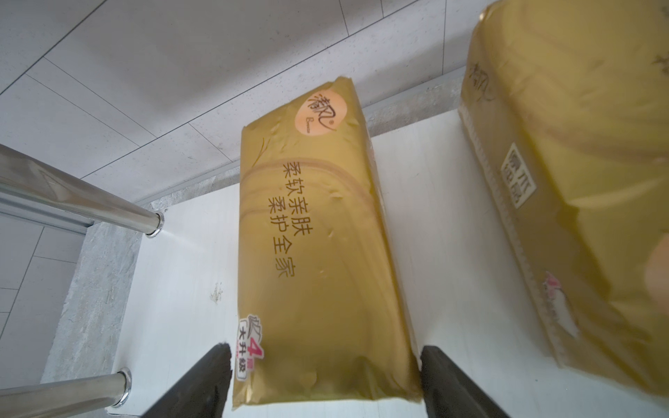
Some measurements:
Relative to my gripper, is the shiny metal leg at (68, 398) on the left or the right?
left

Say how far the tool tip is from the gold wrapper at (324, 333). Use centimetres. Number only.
0.8

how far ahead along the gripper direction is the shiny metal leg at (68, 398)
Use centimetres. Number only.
4.8

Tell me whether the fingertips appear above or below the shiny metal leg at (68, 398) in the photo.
above

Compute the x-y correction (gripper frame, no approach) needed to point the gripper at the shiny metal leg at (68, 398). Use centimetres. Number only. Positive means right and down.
[-21.4, 12.1]

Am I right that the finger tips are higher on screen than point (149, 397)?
yes

